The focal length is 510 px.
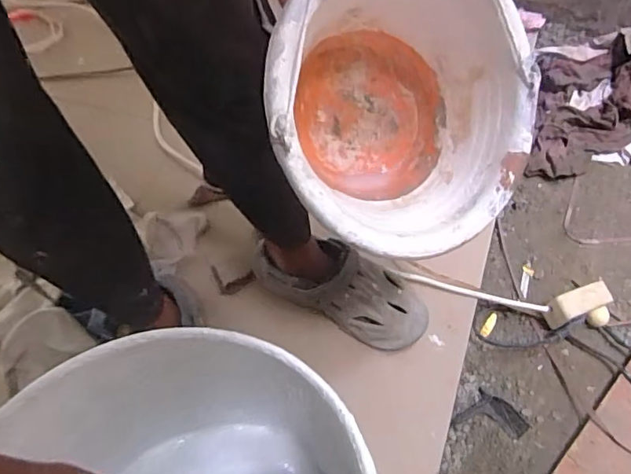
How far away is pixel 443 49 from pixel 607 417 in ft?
1.84

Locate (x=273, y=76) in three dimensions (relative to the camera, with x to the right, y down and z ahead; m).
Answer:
(-0.026, -0.119, 0.424)

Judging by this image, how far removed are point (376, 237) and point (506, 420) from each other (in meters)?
0.42

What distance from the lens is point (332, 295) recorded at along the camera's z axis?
74.0cm

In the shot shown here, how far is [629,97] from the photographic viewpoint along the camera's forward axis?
98.8cm

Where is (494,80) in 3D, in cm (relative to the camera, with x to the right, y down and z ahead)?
(18.3, -15.5, 51.5)

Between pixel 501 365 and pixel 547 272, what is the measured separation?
206 millimetres

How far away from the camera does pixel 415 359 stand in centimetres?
75.4

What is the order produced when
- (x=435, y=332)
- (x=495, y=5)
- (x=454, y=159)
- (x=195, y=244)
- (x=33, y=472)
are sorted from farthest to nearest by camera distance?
(x=195, y=244) → (x=435, y=332) → (x=454, y=159) → (x=495, y=5) → (x=33, y=472)

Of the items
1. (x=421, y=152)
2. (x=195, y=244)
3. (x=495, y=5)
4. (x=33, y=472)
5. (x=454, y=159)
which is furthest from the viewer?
(x=195, y=244)

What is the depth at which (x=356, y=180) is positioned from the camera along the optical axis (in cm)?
61.2

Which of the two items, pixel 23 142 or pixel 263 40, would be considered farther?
pixel 263 40

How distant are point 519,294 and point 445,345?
0.626 ft

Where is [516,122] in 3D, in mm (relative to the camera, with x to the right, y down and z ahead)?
(203, -114, 503)

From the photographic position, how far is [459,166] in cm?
55.5

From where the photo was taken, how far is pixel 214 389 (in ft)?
1.92

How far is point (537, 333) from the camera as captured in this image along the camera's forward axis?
0.78 m

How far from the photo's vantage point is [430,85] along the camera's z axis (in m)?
0.59

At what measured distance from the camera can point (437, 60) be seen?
0.57 m

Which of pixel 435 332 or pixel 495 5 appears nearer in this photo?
pixel 495 5

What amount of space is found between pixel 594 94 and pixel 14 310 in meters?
1.14

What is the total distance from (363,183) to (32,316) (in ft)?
1.67

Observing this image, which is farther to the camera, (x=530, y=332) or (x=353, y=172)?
(x=530, y=332)
